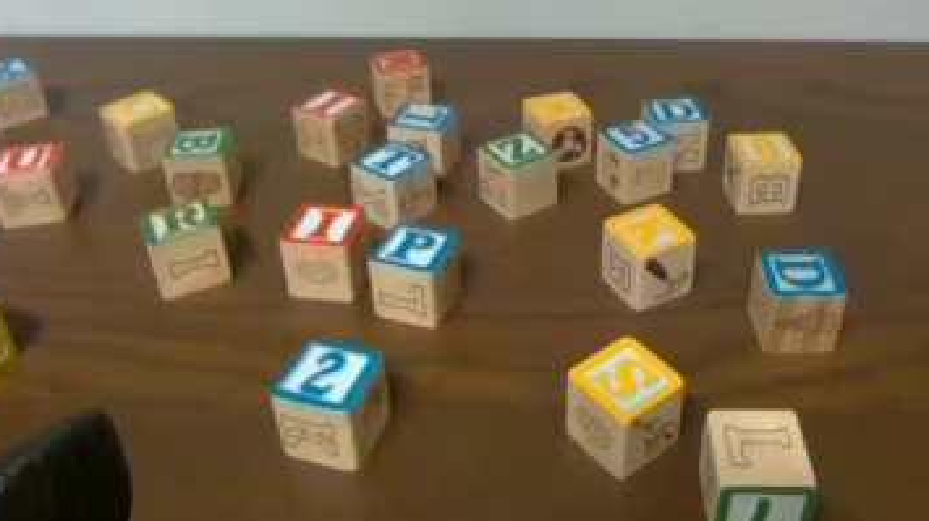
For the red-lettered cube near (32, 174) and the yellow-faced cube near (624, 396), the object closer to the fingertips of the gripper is the yellow-faced cube.
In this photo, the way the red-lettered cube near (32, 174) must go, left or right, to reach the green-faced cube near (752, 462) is right.
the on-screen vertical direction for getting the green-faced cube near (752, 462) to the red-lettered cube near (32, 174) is up
